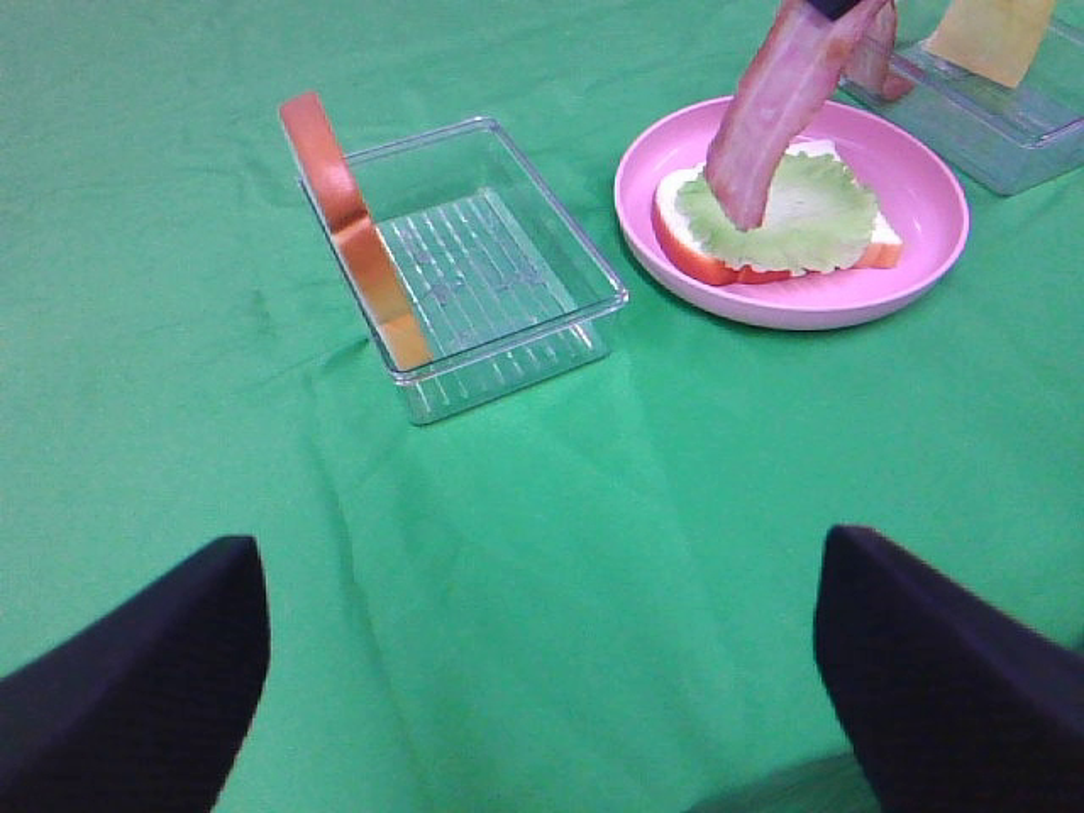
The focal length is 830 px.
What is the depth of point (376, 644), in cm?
36.9
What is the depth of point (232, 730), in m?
0.108
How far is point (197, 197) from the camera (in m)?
0.579
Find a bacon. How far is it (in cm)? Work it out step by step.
Position in the image: (796, 68)
Endpoints: (745, 73), (815, 114)
Span in pixels = sqrt((815 - 745)^2 + (114 - 73)^2) = 81 px
Real span: about 4.2 cm
Depth = focal length * real span / span in pixels = 830 * 4.2 / 81 = 43.0 cm
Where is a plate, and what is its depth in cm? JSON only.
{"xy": [923, 204], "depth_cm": 52.8}
